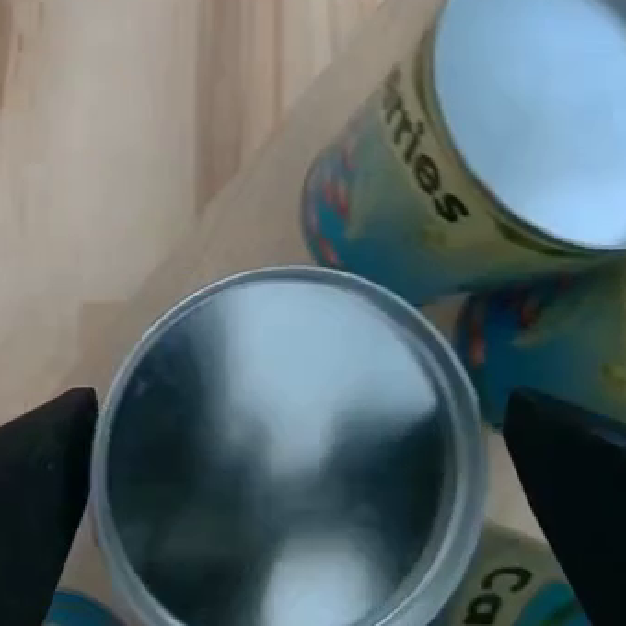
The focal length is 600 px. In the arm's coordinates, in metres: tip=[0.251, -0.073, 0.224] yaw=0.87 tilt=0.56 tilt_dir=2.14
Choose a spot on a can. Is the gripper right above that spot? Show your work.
Can: at (523, 159)
Where the gripper would land: (315, 411)
Offset right in the picture ≈ 0.040 m
Offset up in the picture ≈ 0.048 m
Picture right, in the arm's axes = (cos(yaw), sin(yaw)) = (cos(0.87), sin(0.87)) = (0.645, 0.764)
Picture up, in the arm's axes = (-sin(yaw), cos(yaw)) = (-0.764, 0.645)
Move = offset right × picture right + offset up × picture up = 0.040 × (0.645, 0.764) + 0.048 × (-0.764, 0.645) = (-0.011, 0.062) m
Goal = tip + move = (0.251, -0.073) + (-0.011, 0.062) = (0.240, -0.011) m
Length of the move = √((-0.011)² + 0.062²) = 0.063 m
Lined up (within 0.02 m)? 0.063 ≥ 0.02, so no
